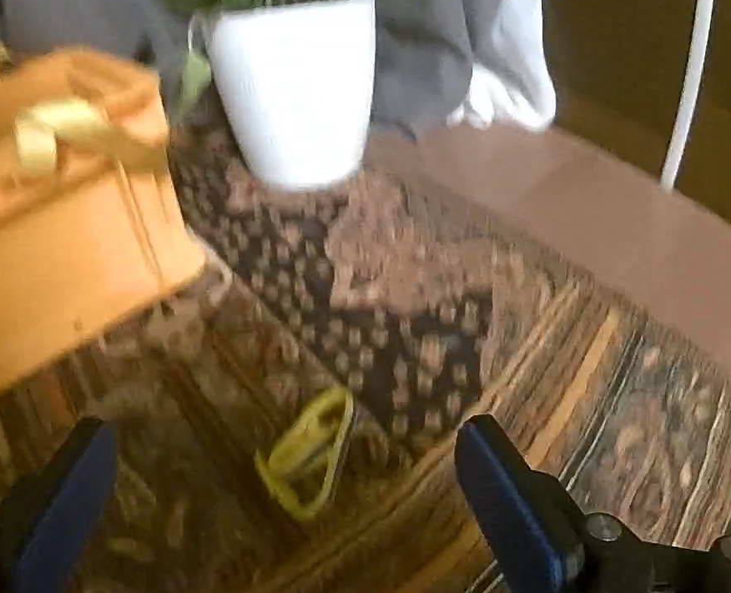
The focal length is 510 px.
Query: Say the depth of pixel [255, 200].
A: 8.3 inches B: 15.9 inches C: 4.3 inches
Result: B
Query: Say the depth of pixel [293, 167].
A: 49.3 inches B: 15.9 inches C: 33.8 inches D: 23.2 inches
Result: B
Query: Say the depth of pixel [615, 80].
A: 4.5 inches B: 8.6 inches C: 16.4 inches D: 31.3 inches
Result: C
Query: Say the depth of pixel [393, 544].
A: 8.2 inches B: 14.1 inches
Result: A
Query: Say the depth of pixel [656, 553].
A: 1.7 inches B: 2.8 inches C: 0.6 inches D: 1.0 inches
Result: B
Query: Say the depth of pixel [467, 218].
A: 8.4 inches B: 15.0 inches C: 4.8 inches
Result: B
